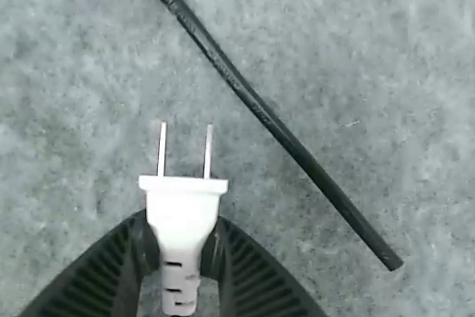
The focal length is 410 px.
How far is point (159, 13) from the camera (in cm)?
13.4
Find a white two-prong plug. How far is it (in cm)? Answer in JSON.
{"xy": [183, 211], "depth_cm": 11.5}
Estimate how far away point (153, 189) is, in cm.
11.3
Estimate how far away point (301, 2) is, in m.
0.148
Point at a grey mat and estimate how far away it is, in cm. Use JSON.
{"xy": [381, 53], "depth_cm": 15.8}
